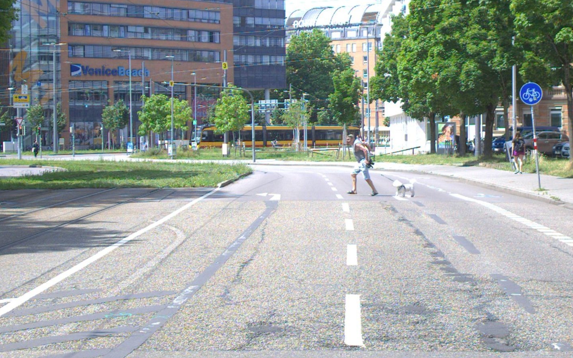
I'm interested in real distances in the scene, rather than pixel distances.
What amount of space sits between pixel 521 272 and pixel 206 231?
7.69 meters

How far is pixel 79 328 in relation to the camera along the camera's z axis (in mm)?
11333

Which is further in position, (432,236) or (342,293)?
(432,236)

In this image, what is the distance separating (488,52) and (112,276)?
48699 mm

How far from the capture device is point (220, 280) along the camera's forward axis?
15.1 m

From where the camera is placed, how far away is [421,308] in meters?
12.6

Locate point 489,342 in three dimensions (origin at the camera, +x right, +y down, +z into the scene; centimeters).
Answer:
(160, 128, 1083)

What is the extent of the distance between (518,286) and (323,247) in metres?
5.25

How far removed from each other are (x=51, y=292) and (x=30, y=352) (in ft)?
13.1

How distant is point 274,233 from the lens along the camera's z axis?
22334 millimetres

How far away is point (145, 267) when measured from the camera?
16.5 metres

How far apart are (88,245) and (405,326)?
29.9 feet

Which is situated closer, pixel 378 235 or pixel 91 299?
pixel 91 299

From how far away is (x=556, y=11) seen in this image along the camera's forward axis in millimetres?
36572

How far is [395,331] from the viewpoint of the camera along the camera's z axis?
1139 cm

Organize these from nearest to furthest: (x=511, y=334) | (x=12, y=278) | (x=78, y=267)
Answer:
(x=511, y=334) < (x=12, y=278) < (x=78, y=267)

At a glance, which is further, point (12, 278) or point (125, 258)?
point (125, 258)

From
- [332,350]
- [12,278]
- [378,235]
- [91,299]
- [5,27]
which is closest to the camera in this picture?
[332,350]

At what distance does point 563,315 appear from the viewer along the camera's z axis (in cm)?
1234

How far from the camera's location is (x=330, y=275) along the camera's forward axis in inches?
609

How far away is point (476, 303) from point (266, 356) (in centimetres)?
366

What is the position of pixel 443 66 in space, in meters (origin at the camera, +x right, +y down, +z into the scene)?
(7.74, -5.54, 67.83)

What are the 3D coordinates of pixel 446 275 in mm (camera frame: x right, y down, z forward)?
(1824, 1096, 15677)
